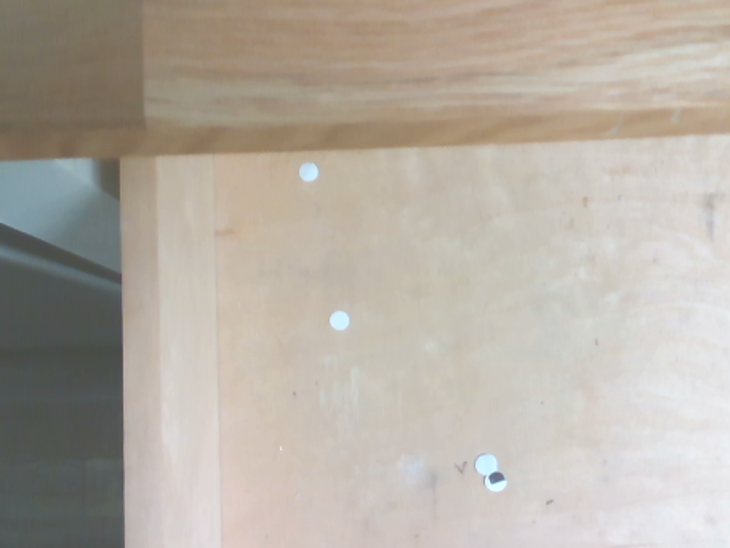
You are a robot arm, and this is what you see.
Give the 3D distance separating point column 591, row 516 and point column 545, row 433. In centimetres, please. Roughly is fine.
Approx. 4 centimetres
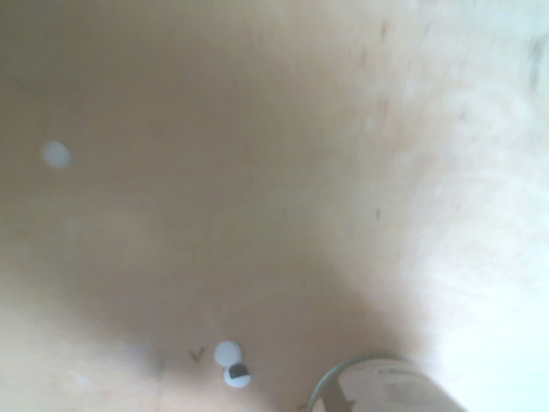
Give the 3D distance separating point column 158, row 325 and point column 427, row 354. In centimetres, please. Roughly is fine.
Approx. 10 centimetres
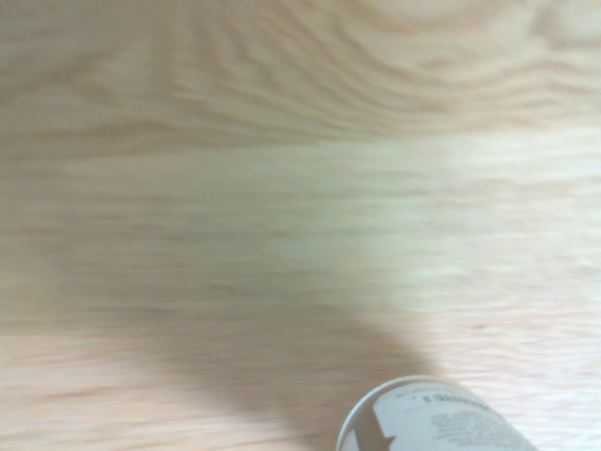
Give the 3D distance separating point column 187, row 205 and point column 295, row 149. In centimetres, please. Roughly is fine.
Approx. 4 centimetres
